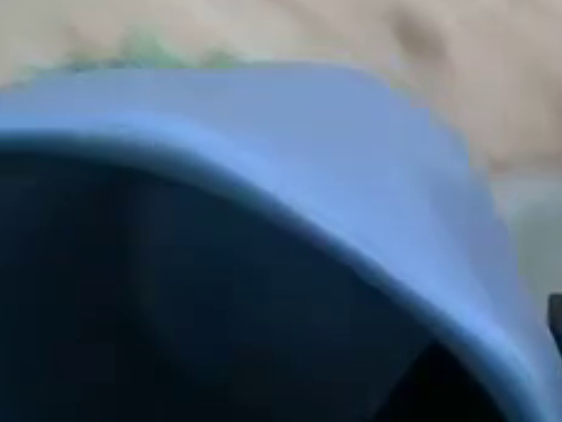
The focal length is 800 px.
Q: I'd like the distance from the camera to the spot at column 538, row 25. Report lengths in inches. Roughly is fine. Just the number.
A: 15
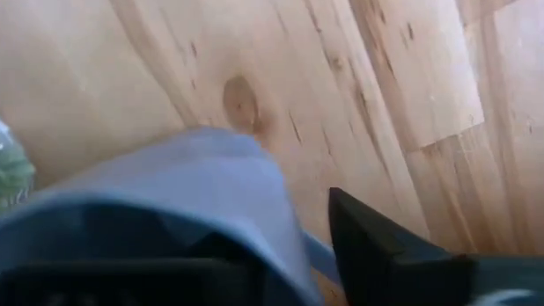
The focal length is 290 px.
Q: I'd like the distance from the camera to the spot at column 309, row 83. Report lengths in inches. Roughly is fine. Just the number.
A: 6
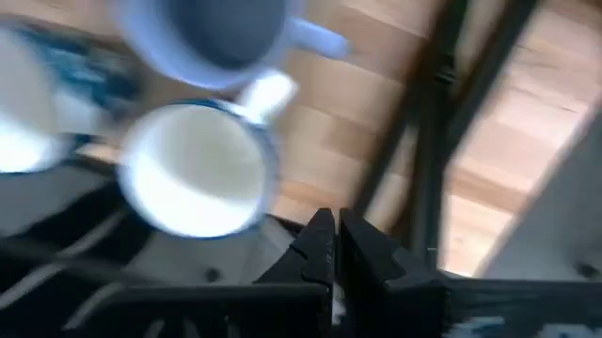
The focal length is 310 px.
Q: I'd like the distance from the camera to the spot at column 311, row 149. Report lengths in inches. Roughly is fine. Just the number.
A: 13
